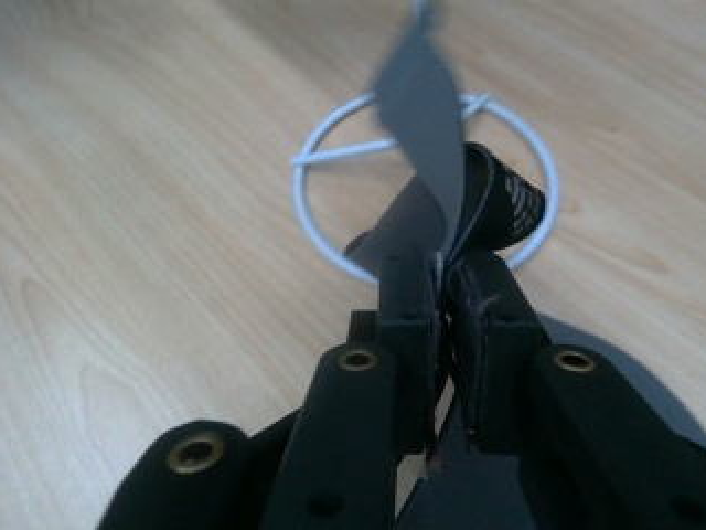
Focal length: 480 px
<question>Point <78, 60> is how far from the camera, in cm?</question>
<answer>Around 32.1 centimetres.</answer>
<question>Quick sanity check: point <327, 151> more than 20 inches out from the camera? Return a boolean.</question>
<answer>False</answer>
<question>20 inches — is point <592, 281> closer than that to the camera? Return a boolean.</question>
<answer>True</answer>
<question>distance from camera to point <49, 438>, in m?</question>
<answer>I'd estimate 0.202 metres.</answer>
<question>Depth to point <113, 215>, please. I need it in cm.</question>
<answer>It's roughly 25.7 centimetres from the lens.</answer>
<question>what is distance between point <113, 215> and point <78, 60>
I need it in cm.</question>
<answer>13.5 centimetres</answer>
